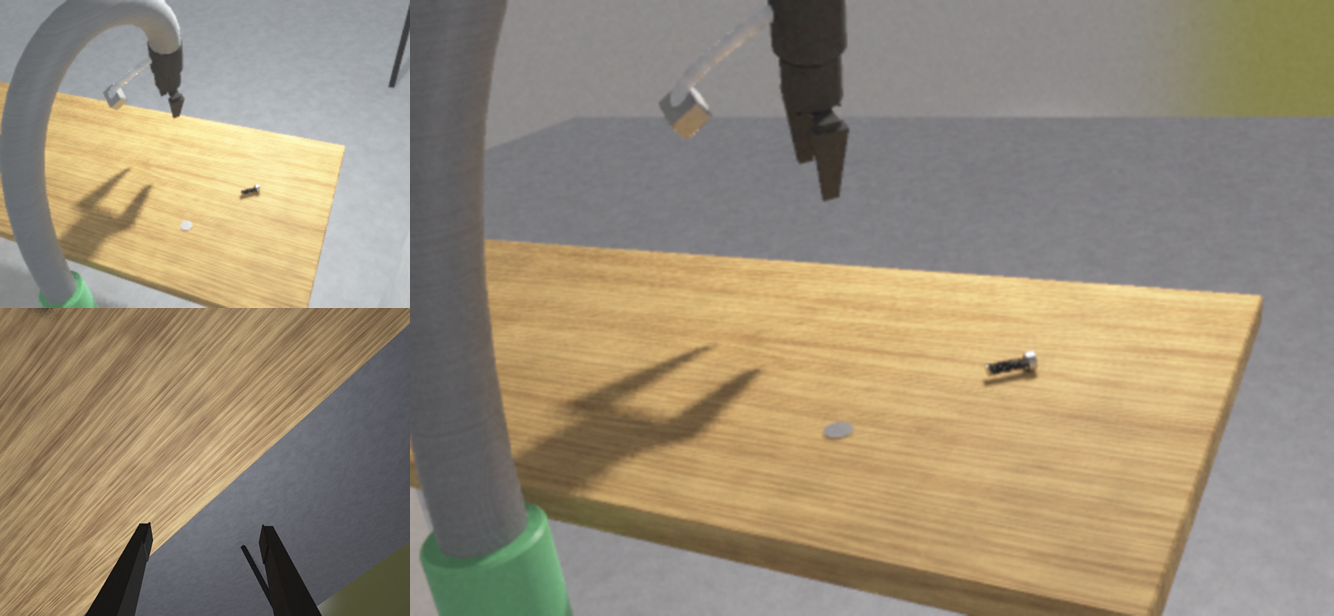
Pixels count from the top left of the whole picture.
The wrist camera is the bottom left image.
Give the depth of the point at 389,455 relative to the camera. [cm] 198.8 centimeters
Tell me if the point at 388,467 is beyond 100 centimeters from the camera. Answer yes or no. Yes
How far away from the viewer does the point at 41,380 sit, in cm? 20.4 centimeters
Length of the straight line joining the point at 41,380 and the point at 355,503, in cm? 262.6 centimeters
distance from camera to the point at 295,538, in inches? 89.3 inches
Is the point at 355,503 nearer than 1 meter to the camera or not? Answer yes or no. No
